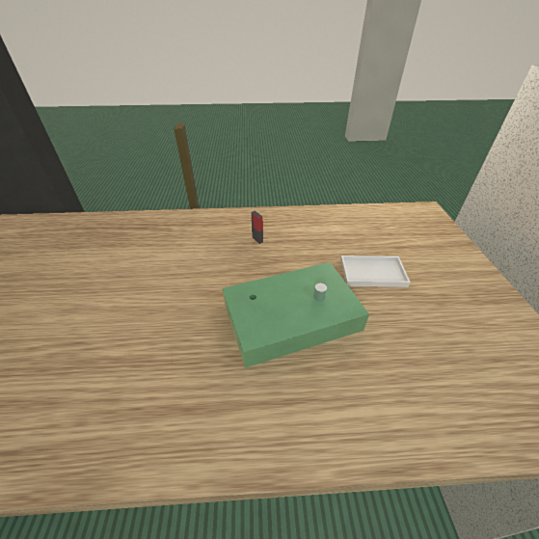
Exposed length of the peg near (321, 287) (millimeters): 23 mm
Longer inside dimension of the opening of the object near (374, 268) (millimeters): 109 mm
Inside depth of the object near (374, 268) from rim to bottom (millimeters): 9 mm
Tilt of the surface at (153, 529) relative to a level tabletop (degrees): 0 degrees
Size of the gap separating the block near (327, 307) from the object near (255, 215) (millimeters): 143 mm
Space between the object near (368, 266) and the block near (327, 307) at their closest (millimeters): 25 mm
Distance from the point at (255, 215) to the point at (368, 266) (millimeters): 252 mm
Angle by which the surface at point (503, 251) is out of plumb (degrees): 0 degrees
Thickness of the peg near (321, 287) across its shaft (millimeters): 18 mm
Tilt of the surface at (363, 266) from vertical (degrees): 90 degrees
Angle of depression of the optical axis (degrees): 43 degrees
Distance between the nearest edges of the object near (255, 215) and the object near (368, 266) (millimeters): 170 mm
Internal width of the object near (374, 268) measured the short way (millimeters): 68 mm
